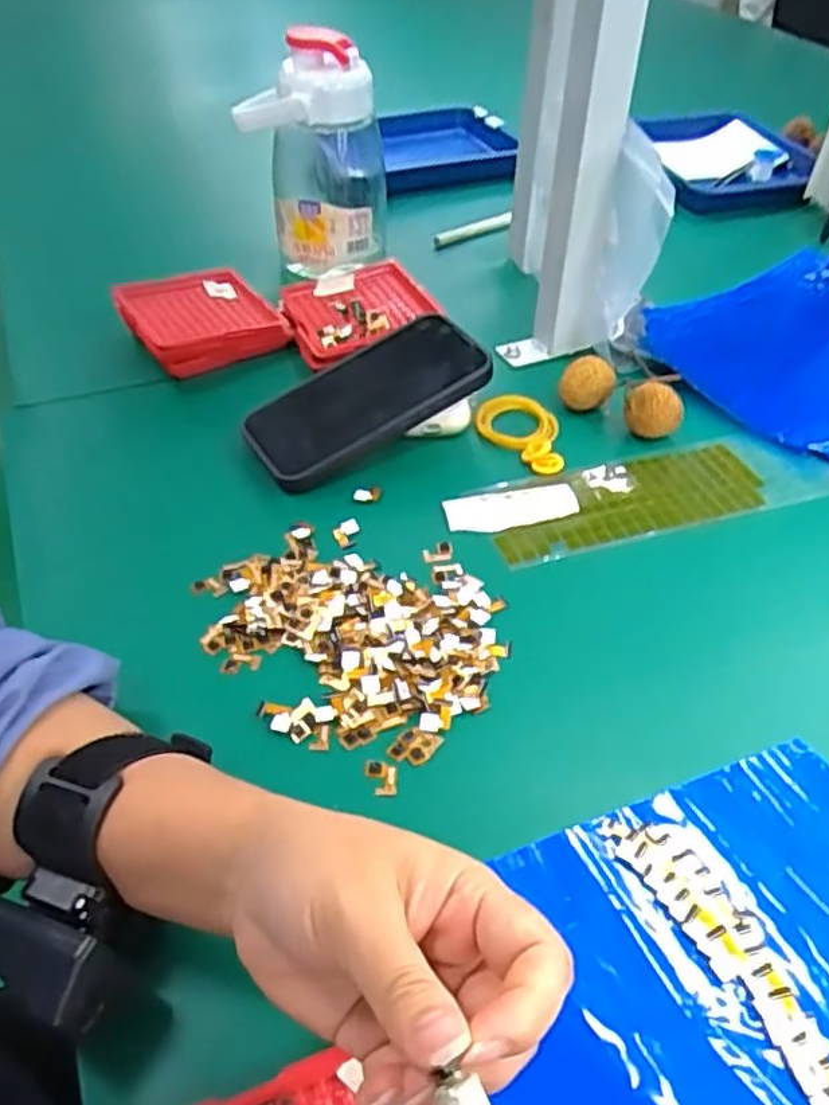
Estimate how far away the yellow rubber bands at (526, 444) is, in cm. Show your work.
Edge pixels: (477, 406), (564, 464)
Physical size across the line of sight ≈ 7.1 cm
Size in the image = sqrt((564 - 477)^2 + (464 - 406)^2) = 105 px
Focal length ≈ 790 px
Distance = focal length * physical size / size in the image = 790 * 7.1 / 105 = 53.4 cm
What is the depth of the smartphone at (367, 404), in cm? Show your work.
Edge pixels: (261, 464), (472, 339)
Physical size across the line of sight ≈ 16.0 cm
Size in the image = sqrt((472 - 261)^2 + (464 - 339)^2) = 245 px
Distance = focal length * physical size / size in the image = 790 * 16.0 / 245 = 51.6 cm
